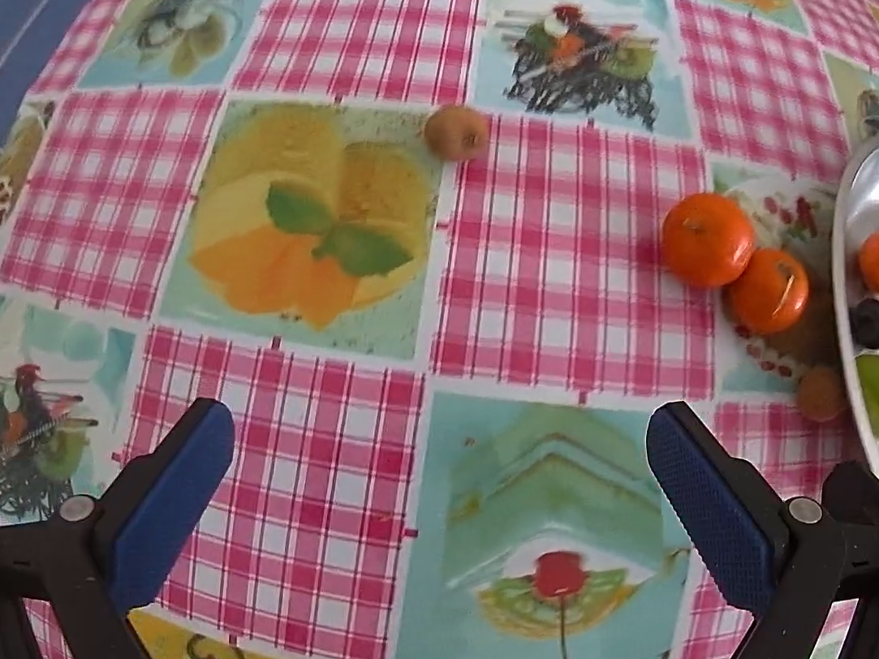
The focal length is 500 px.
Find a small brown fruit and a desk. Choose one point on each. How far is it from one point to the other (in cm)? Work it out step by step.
Small brown fruit: pixel (457, 129), depth: about 20.0 cm
Desk: pixel (347, 26), depth: about 25.1 cm
Offset in the image plane: about 9.4 cm
Depth offset = 25.1 - 20.0 = 5.1 cm
Total distance = sqrt(offset in the image plane^2 + depth offset^2) = sqrt(9.4^2 + 5.1^2) = 10.7 cm
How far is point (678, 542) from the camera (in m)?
0.161
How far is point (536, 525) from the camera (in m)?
0.166
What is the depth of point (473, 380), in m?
0.187
